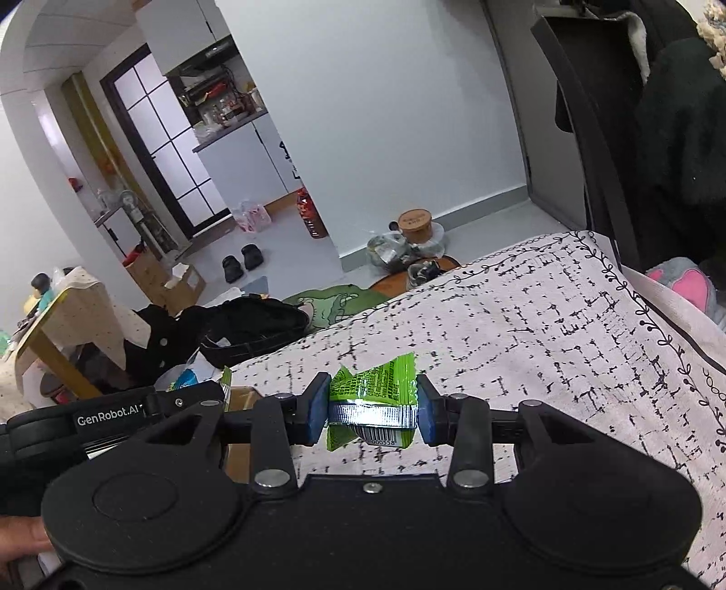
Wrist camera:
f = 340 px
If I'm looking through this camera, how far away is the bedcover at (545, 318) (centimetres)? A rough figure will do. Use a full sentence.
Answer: From where the picture was taken, the bedcover at (545, 318) is about 36 cm away.
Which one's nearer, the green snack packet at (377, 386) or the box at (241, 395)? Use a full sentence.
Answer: Between the green snack packet at (377, 386) and the box at (241, 395), the one more in the foreground is the green snack packet.
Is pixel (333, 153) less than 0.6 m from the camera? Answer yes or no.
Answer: No.
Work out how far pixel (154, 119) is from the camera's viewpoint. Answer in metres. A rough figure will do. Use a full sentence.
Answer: The estimated depth of pixel (154, 119) from the camera is 2.24 m.
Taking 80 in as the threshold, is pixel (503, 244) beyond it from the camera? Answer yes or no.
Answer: No.
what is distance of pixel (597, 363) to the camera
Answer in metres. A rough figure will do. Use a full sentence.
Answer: From the lens, pixel (597, 363) is about 0.29 m away.
